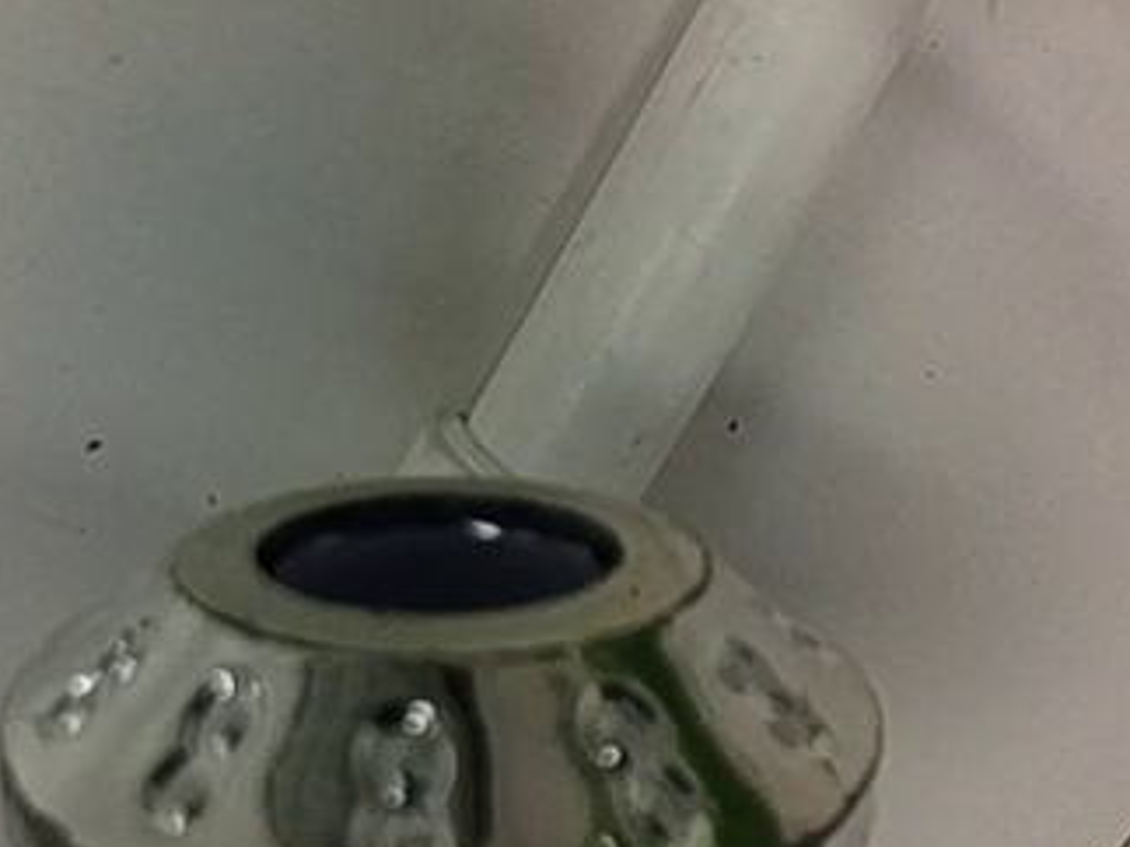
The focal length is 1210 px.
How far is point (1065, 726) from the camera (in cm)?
31.4
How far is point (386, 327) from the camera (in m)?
0.159
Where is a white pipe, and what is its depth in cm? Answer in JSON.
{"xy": [802, 26], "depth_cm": 13.0}
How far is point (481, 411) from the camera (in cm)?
15.3
